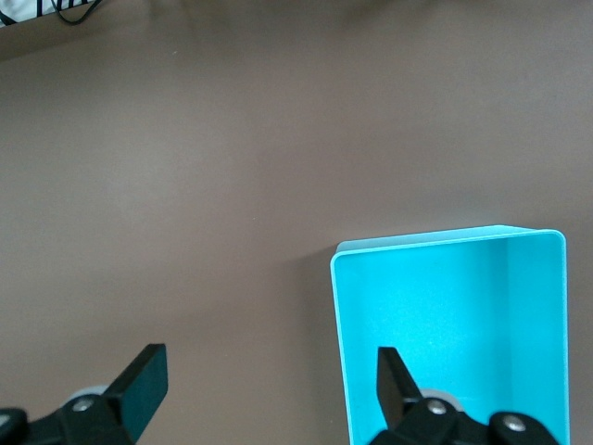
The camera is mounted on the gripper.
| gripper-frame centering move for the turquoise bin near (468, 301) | 236 millimeters right; 77 millimeters down |
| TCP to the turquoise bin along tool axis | 294 millimeters |
